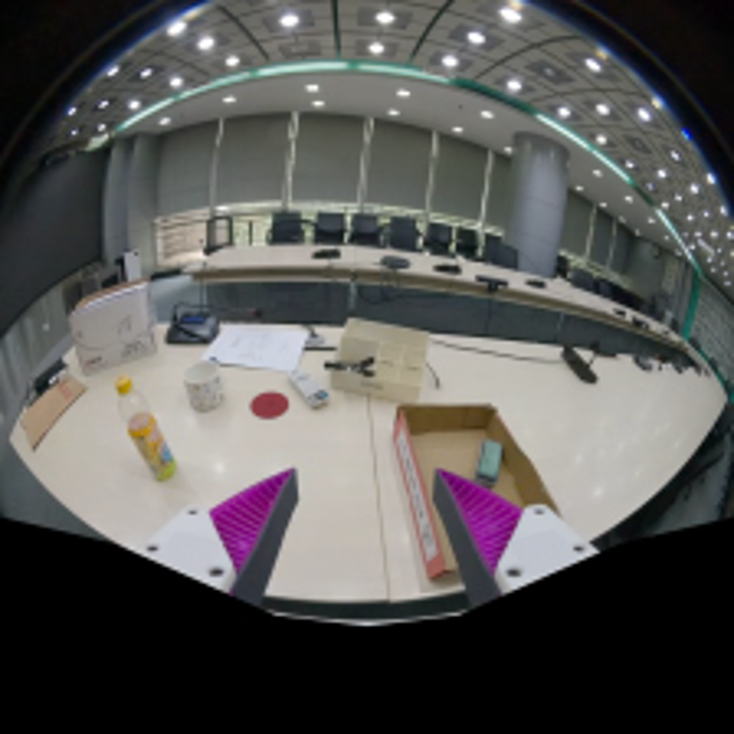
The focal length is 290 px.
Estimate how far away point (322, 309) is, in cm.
229.1
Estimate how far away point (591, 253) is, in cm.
608.6
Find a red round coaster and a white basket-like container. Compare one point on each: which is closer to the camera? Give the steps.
Red round coaster: pixel (270, 407), depth: about 61.6 cm
White basket-like container: pixel (385, 355), depth: about 73.0 cm
Comparison: 61.6 < 73.0
Closer: red round coaster
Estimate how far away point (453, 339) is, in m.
1.000
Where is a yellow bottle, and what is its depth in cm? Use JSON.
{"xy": [149, 437], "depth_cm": 34.9}
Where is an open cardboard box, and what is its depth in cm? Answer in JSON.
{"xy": [463, 453], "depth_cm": 54.6}
